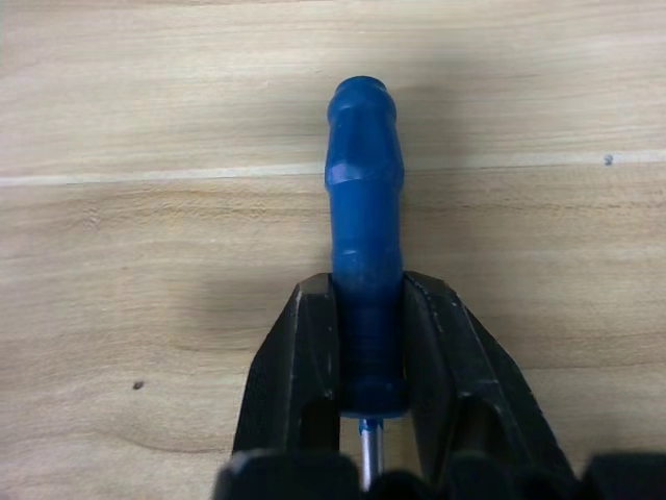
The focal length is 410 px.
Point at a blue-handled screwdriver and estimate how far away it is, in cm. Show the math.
Location: (364, 260)
Edge pixels: (333, 282), (401, 281)
Size in the image = √((401 - 333)² + (282 - 281)²) = 68 px
Real size ≈ 1.5 cm
Depth = focal length × real size / size in the image = 410 × 1.5 / 68 = 9.0 cm
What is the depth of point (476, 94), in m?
0.132
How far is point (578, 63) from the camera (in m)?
0.135
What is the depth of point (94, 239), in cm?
12.0
